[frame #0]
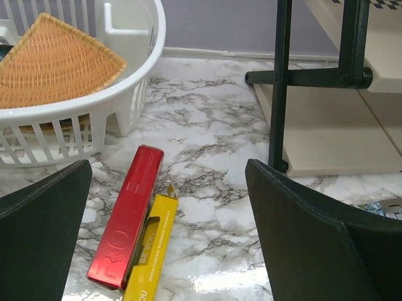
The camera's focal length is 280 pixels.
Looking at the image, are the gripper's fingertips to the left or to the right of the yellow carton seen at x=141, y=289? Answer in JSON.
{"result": "right"}
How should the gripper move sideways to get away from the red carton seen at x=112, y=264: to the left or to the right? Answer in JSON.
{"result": "right"}
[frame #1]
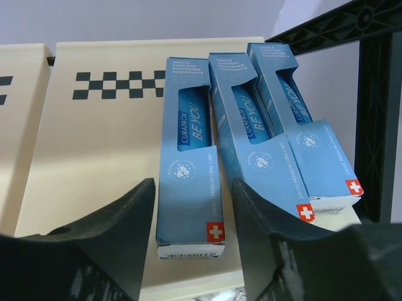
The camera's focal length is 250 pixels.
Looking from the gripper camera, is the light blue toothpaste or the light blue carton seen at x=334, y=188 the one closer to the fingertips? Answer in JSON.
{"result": "light blue toothpaste"}
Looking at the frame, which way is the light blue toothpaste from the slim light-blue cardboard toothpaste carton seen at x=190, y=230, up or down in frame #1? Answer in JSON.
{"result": "up"}
